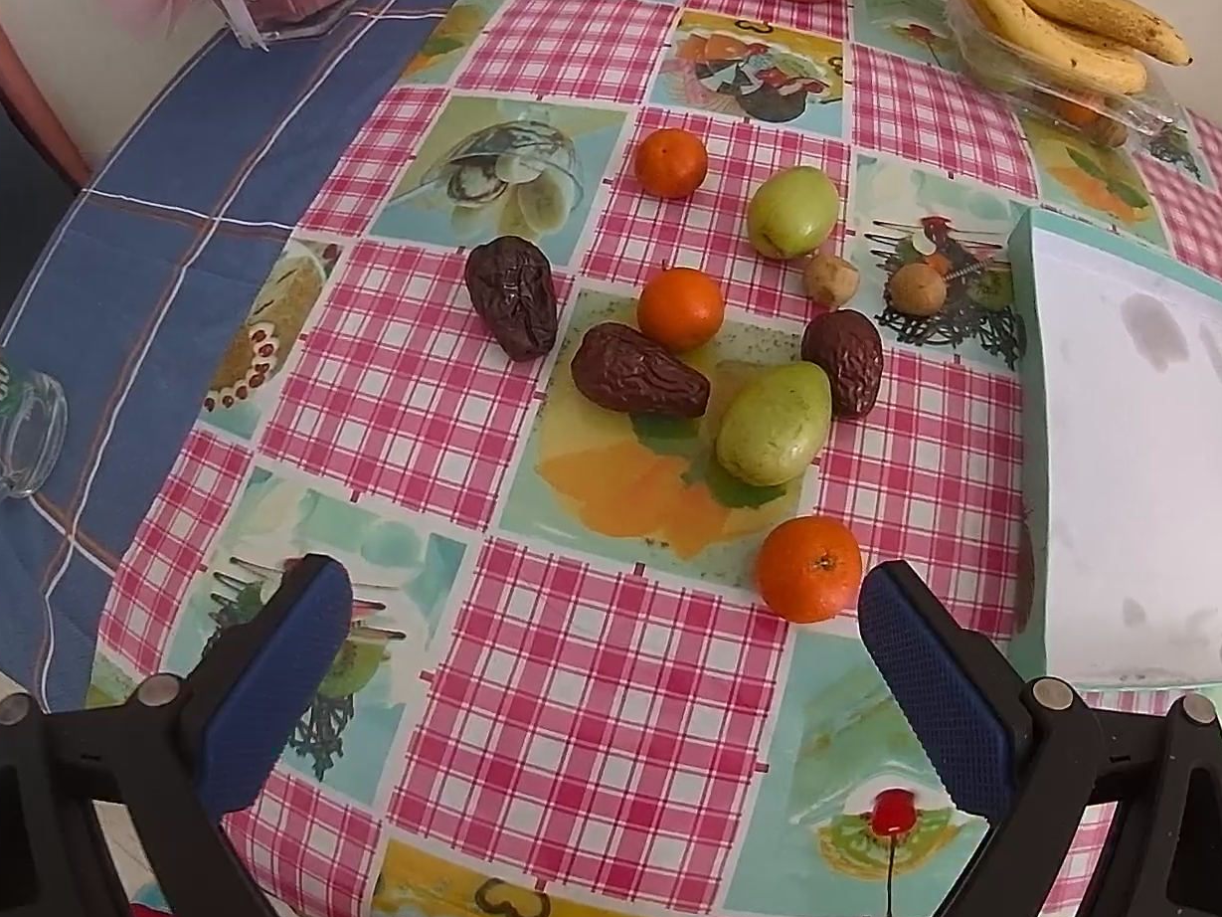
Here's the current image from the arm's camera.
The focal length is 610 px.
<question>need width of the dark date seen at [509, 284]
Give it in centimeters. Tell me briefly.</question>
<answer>Just about 3.5 cm.</answer>
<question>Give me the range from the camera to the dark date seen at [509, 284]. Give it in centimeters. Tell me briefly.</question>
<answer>Close to 25.0 cm.</answer>
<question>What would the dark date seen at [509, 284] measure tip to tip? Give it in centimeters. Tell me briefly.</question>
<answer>Maybe 5.3 cm.</answer>
